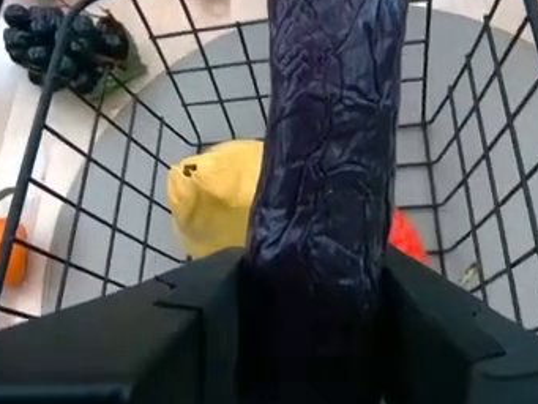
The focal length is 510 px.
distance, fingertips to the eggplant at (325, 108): 1.5 inches
